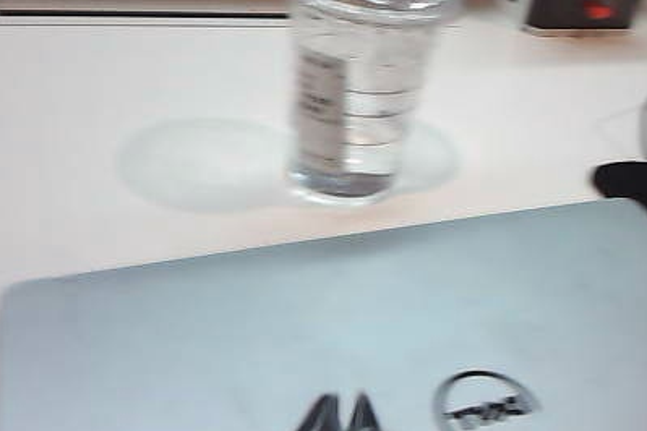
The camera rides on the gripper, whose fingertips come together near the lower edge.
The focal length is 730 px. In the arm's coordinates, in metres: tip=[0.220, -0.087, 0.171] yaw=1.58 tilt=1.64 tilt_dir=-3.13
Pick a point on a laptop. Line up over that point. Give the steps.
Laptop: pixel (206, 371)
Where the gripper would land: below the image
Error right in the image ≈ -0.050 m
Error up in the image ≈ 0.132 m
Image right, in the arm's axes = (cos(yaw), sin(yaw)) = (cos(1.58), sin(1.58)) = (-0.009, 1.000)
Image up, in the arm's axes = (-sin(yaw), cos(yaw)) = (-1.000, -0.009)
Move = error right * image right + error up * image up = -0.050 * (-0.009, 1.000) + 0.132 * (-1.000, -0.009) = (-0.132, -0.051) m
Goal = tip + move = (0.220, -0.087) + (-0.132, -0.051) = (0.088, -0.138) m
Length of the move = sqrt((-0.132)^2 + (-0.051)^2) = 0.142 m
Lined up to begin with (within 0.02 m)? 0.142 >= 0.02, so no
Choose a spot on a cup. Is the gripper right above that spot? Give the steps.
Cup: pixel (359, 78)
Where the gripper would land: below the image
Error right in the image ≈ -0.013 m
Error up in the image ≈ 0.269 m
Image right, in the arm's axes = (cos(yaw), sin(yaw)) = (cos(1.58), sin(1.58)) = (-0.009, 1.000)
Image up, in the arm's axes = (-sin(yaw), cos(yaw)) = (-1.000, -0.009)
Move = error right * image right + error up * image up = -0.013 * (-0.009, 1.000) + 0.269 * (-1.000, -0.009) = (-0.269, -0.015) m
Goal = tip + move = (0.220, -0.087) + (-0.269, -0.015) = (-0.049, -0.102) m
Length of the move = sqrt((-0.269)^2 + (-0.015)^2) = 0.269 m
Lined up (within 0.02 m)? 0.269 >= 0.02, so no
